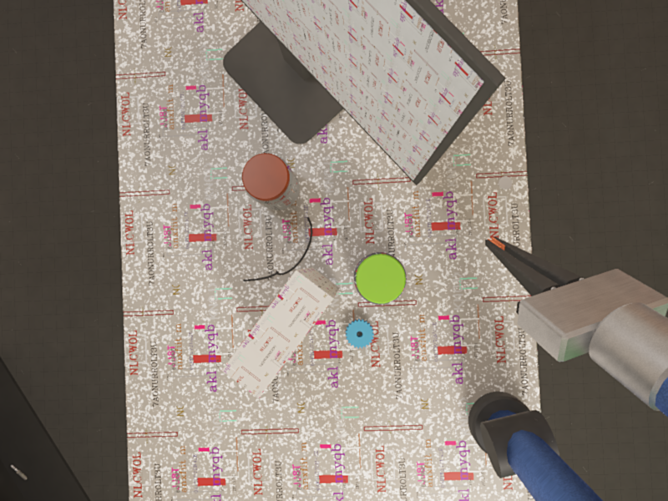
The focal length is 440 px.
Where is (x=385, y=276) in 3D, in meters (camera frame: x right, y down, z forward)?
(0.078, 0.040, 0.676)

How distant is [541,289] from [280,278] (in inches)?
18.26

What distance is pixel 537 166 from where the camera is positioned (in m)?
1.485

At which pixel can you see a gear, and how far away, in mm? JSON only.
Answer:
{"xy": [359, 339], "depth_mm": 773}

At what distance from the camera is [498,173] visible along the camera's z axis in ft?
2.577

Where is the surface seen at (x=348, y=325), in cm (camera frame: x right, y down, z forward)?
(2.5, 13.0, 77.4)

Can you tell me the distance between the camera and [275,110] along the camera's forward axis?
79.6 centimetres

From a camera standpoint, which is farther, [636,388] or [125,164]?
[125,164]

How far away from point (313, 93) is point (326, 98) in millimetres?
24

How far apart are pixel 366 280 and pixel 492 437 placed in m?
0.295

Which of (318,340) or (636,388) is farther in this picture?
(318,340)

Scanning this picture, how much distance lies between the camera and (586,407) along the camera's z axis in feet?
4.783

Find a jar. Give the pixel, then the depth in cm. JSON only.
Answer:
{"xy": [270, 181], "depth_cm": 68.5}

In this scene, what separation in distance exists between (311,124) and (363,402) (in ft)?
1.643

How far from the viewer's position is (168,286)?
80.7cm

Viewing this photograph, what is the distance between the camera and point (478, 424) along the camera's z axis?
2.433ft

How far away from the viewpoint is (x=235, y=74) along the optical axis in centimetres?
80.2

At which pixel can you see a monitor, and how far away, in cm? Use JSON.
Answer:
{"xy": [366, 72], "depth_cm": 46.5}

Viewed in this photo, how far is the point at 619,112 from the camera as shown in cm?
147.8
